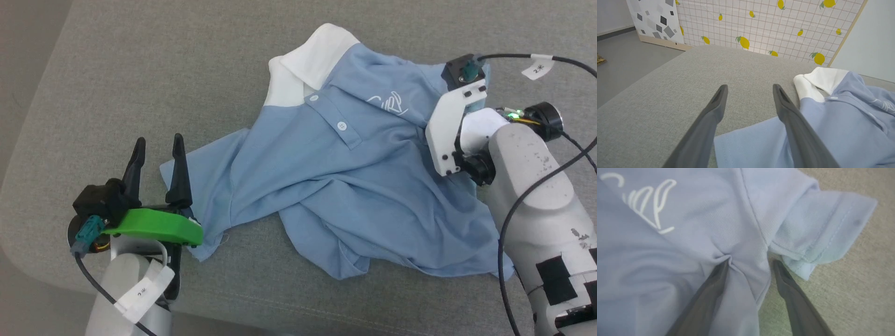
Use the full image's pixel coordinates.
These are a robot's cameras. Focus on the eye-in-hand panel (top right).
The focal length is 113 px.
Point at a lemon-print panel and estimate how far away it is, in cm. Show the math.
Pixel: (771, 23)
Endpoints: (684, 33), (846, 33)
Size in pixels = 846 - 684 = 162 px
True size ≈ 122.4 cm
Distance from the camera = focal length · true size / size in pixels = 113 · 122.4 / 162 = 85.4 cm
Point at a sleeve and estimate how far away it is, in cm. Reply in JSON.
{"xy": [748, 139], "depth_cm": 16.5}
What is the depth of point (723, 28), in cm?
88.1
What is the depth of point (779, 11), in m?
0.734
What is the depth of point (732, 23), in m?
0.842
